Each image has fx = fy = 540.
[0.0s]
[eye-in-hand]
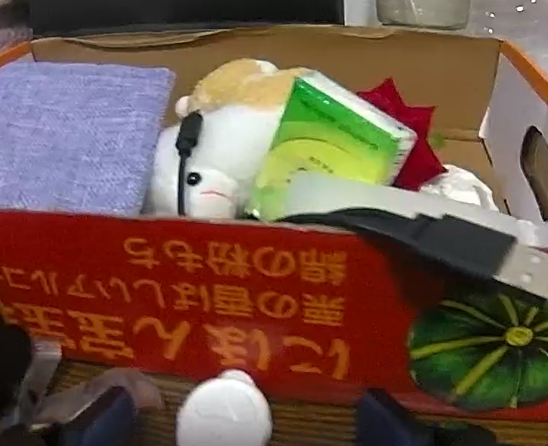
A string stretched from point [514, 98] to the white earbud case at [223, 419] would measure 23 cm.
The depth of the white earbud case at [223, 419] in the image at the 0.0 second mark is 15 cm.
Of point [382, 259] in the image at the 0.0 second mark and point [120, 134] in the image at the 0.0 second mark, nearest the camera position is point [382, 259] in the image at the 0.0 second mark.
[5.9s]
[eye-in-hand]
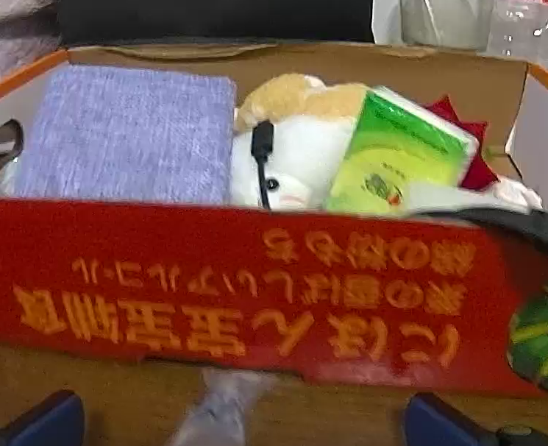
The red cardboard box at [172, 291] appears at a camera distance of 17 cm.
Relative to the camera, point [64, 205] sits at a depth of 16 cm.
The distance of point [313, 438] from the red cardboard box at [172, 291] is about 7 cm.
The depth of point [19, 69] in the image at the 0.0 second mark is 26 cm.
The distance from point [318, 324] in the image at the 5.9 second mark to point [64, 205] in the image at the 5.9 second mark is 9 cm.
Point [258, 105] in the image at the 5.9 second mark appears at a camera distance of 32 cm.
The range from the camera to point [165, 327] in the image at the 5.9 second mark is 18 cm.
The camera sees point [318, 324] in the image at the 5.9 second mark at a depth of 17 cm.
